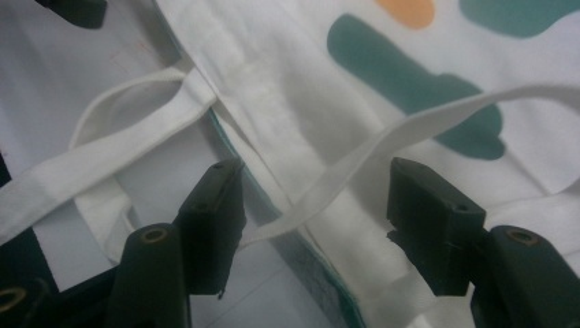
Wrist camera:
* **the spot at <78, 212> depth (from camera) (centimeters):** 16.9
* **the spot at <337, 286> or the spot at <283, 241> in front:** spot at <337, 286>
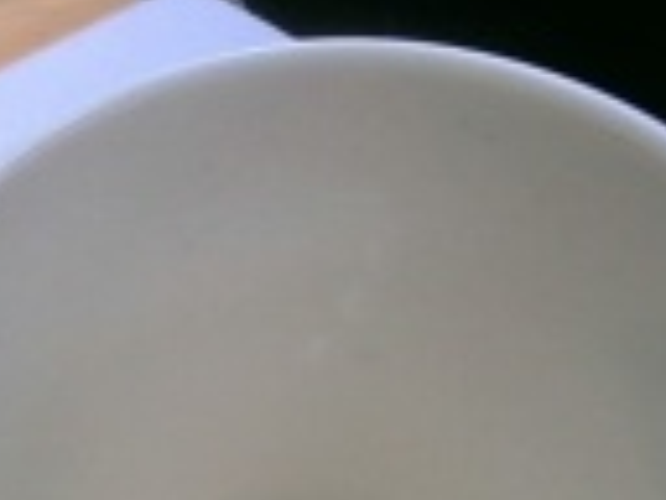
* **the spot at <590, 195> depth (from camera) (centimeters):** 9.7
